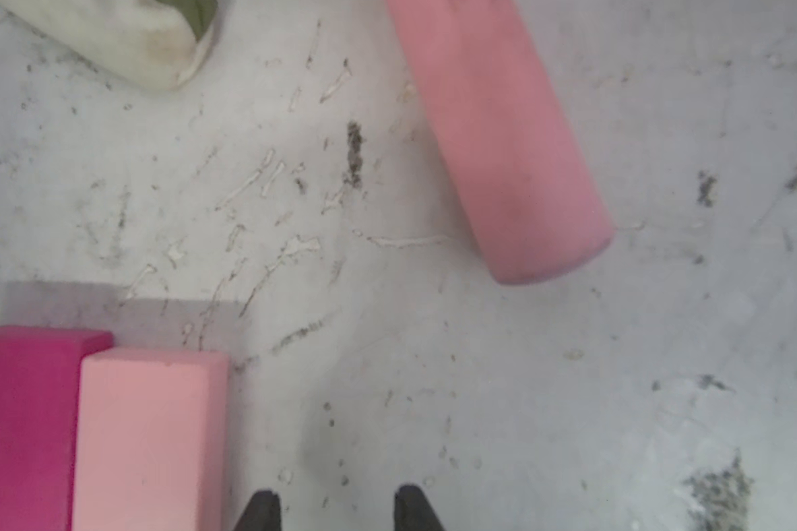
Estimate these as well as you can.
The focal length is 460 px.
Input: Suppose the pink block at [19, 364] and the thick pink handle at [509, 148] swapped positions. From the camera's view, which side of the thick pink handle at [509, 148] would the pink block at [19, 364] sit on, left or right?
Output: Right.
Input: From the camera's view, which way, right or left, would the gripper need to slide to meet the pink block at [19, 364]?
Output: Left.
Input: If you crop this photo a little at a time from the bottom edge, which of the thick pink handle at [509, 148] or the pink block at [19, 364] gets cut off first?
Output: The pink block.
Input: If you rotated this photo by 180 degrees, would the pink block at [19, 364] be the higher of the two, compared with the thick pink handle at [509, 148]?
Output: Yes.
